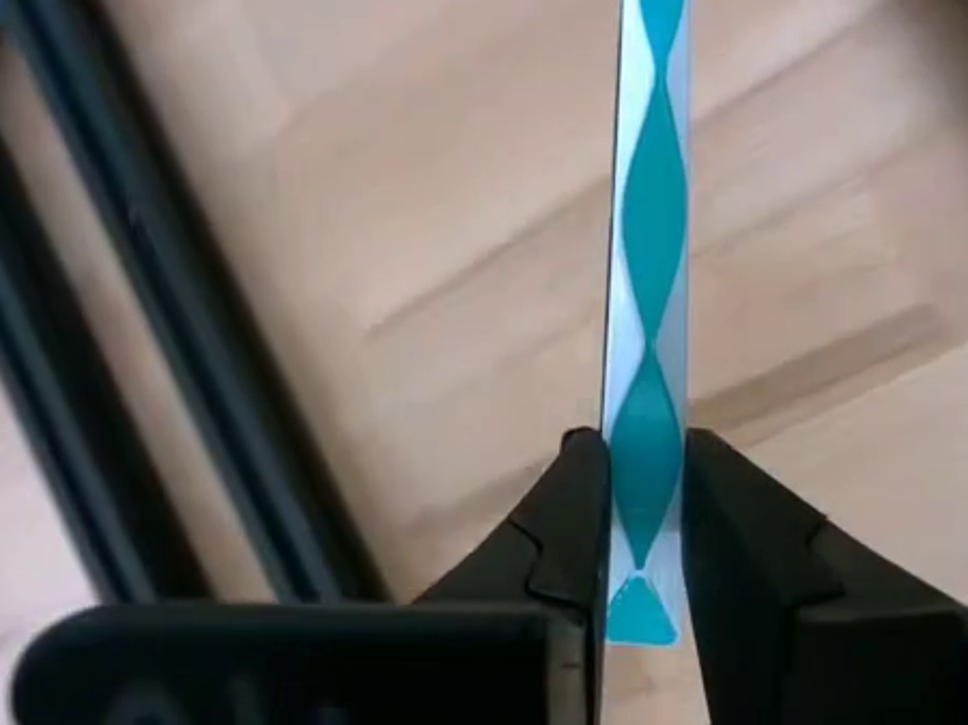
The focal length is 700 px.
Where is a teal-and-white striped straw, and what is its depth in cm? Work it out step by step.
Position in the image: (644, 231)
Edges: (608, 297), (688, 299)
Size in pixels = sqrt((688 - 608)**2 + (299 - 297)**2) = 80 px
True size ~ 1.1 cm
Depth = focal length * true size / size in pixels = 700 * 1.1 / 80 = 9.6 cm
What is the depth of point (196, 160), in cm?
20.8
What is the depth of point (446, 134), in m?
0.19
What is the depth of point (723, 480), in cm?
8.5
